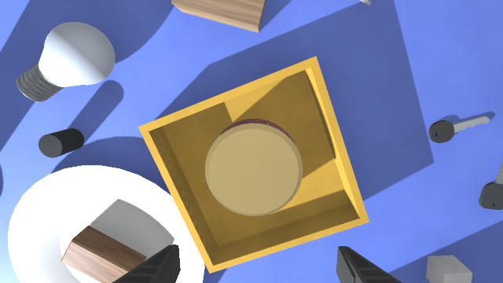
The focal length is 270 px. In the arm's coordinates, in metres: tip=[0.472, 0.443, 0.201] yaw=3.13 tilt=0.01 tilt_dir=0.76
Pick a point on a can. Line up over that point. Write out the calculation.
Can: pixel (254, 167)
Going straight down, the gripper lands at: (258, 171)
Offset right in the image ≈ -0.004 m
Offset up in the image ≈ 0.004 m
Image right, in the arm's axes = (cos(yaw), sin(yaw)) = (cos(3.13), sin(3.13)) = (-1.000, 0.012)
Image up, in the arm's axes = (-sin(yaw), cos(yaw)) = (-0.012, -1.000)
Move = offset right × image right + offset up × image up = -0.004 × (-1.000, 0.012) + 0.004 × (-0.012, -1.000) = (0.004, -0.004) m
Goal = tip + move = (0.472, 0.443) + (0.004, -0.004) = (0.476, 0.439) m
Length of the move = √(0.004² + (-0.004)²) = 0.006 m
Lined up before the move (within 0.02 m)? 0.006 < 0.02, so yes
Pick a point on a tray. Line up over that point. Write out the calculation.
Tray: pixel (317, 144)
Going straight down, the gripper lands at: (258, 171)
Offset right in the image ≈ 0.056 m
Offset up in the image ≈ 0.016 m
Image right, in the arm's axes = (cos(yaw), sin(yaw)) = (cos(3.13), sin(3.13)) = (-1.000, 0.012)
Image up, in the arm's axes = (-sin(yaw), cos(yaw)) = (-0.012, -1.000)
Move = offset right × image right + offset up × image up = 0.056 × (-1.000, 0.012) + 0.016 × (-0.012, -1.000) = (-0.056, -0.015) m
Goal = tip + move = (0.472, 0.443) + (-0.056, -0.015) = (0.416, 0.428) m
Length of the move = √((-0.056)² + (-0.015)²) = 0.058 m
Lined up before the move (within 0.02 m)? 0.058 ≥ 0.02, so no
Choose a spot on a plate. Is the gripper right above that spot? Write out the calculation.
Plate: pixel (101, 209)
Going straight down, the gripper lands at: (258, 171)
Offset right in the image ≈ -0.163 m
Offset up in the image ≈ -0.054 m
Image right, in the arm's axes = (cos(yaw), sin(yaw)) = (cos(3.13), sin(3.13)) = (-1.000, 0.012)
Image up, in the arm's axes = (-sin(yaw), cos(yaw)) = (-0.012, -1.000)
Move = offset right × image right + offset up × image up = -0.163 × (-1.000, 0.012) + (-0.054) × (-0.012, -1.000) = (0.164, 0.052) m
Goal = tip + move = (0.472, 0.443) + (0.164, 0.052) = (0.636, 0.495) m
Length of the move = √(0.164² + 0.052²) = 0.172 m
Lined up (within 0.02 m)? 0.172 ≥ 0.02, so no
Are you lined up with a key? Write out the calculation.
Key: pixel (449, 129)
Going straight down, the gripper lands at: (258, 171)
Offset right in the image ≈ 0.178 m
Offset up in the image ≈ 0.030 m
Image right, in the arm's axes = (cos(yaw), sin(yaw)) = (cos(3.13), sin(3.13)) = (-1.000, 0.012)
Image up, in the arm's axes = (-sin(yaw), cos(yaw)) = (-0.012, -1.000)
Move = offset right × image right + offset up × image up = 0.178 × (-1.000, 0.012) + 0.030 × (-0.012, -1.000) = (-0.178, -0.028) m
Goal = tip + move = (0.472, 0.443) + (-0.178, -0.028) = (0.294, 0.415) m
Length of the move = √((-0.178)² + (-0.028)²) = 0.180 m
Lined up (within 0.02 m)? 0.180 ≥ 0.02, so no
